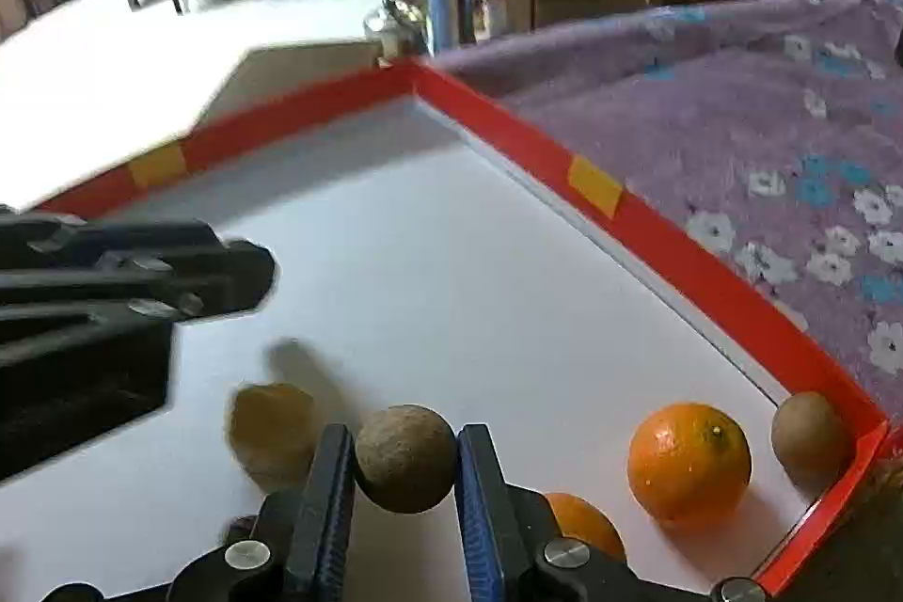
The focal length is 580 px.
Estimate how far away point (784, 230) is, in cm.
20.8
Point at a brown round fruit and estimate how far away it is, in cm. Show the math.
Pixel: (405, 457)
Edges: (406, 404), (406, 514)
Size in pixels = 514 − 404 = 110 px
Actual size ≈ 2.2 cm
Distance from the camera = focal length × actual size / size in pixels = 580 × 2.2 / 110 = 11.6 cm
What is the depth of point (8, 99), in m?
2.321
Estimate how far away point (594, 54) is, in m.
0.302
